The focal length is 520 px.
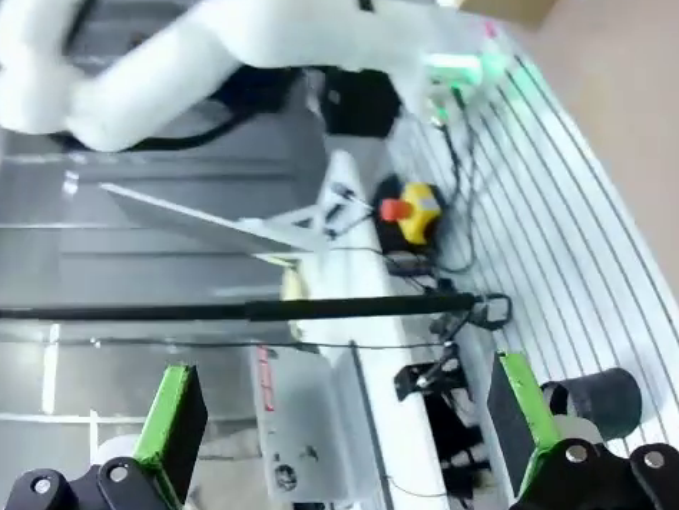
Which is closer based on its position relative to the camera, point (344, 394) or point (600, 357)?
point (600, 357)

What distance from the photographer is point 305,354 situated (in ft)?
3.733

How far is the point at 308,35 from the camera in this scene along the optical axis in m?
0.641

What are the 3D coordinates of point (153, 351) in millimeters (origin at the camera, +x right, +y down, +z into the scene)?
(-1039, 551, 2782)

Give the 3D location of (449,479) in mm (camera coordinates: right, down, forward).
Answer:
(186, 374, 806)

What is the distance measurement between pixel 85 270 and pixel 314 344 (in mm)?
2320

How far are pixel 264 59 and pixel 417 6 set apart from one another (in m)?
0.253

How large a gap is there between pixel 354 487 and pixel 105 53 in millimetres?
4180

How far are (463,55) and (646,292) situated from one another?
1.423 feet

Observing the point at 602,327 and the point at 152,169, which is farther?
the point at 152,169

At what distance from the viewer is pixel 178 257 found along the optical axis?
3247 mm

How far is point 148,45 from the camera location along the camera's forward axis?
0.658m

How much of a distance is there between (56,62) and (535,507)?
2.541 feet

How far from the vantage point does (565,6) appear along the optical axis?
0.383 metres

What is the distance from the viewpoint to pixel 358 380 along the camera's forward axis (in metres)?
0.983

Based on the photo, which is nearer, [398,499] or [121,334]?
[398,499]

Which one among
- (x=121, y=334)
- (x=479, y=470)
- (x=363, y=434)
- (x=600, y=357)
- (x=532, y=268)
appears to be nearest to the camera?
(x=600, y=357)

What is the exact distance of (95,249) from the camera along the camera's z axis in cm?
305.5

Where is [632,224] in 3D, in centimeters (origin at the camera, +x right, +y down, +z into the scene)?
(31.1, -3.0, 49.3)

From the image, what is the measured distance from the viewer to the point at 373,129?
2265mm

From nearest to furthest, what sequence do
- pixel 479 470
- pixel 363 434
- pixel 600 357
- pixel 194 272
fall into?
pixel 600 357 < pixel 479 470 < pixel 363 434 < pixel 194 272

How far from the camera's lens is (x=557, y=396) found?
0.494m

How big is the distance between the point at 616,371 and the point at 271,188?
335.0 centimetres
